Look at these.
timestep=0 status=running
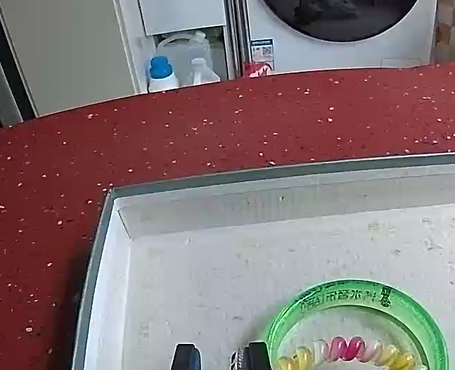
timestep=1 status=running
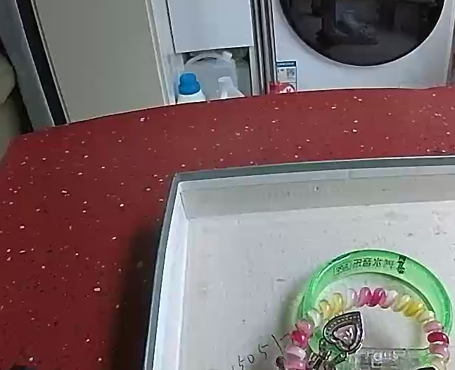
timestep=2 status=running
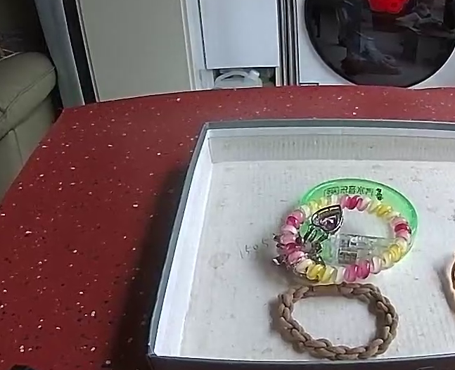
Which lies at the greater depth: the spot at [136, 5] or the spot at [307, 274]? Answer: The spot at [136, 5]
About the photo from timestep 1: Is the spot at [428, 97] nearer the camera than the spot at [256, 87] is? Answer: Yes
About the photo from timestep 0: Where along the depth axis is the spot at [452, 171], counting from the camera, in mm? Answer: 213 mm
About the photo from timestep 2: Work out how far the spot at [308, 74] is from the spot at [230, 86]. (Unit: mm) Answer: 251 mm
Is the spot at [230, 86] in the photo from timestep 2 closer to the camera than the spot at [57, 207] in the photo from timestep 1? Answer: No
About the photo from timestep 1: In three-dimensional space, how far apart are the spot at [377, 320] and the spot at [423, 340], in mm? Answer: 24 mm
